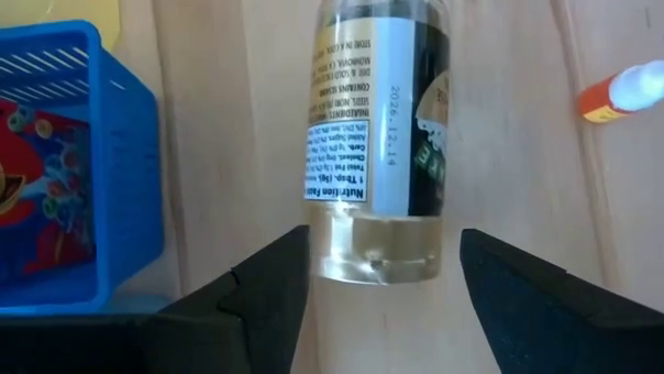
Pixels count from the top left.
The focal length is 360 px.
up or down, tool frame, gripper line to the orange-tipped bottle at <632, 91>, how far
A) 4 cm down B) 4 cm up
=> B
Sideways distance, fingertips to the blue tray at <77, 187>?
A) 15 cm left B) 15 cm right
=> A
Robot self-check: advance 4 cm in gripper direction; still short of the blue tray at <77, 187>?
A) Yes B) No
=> A
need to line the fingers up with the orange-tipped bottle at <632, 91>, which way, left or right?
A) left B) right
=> B
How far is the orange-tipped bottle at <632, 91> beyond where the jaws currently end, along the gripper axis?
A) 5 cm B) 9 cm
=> A
